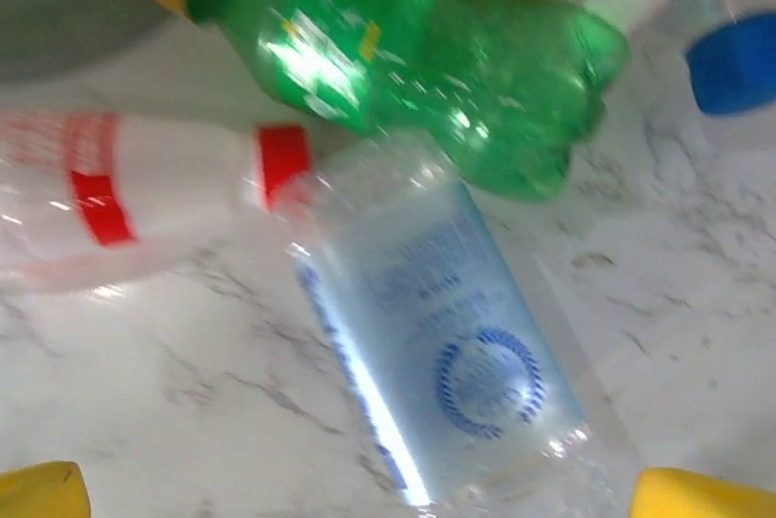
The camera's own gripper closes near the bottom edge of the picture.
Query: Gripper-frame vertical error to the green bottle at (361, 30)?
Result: up: 2.8 in
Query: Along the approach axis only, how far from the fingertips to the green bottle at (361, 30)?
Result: 4.3 in
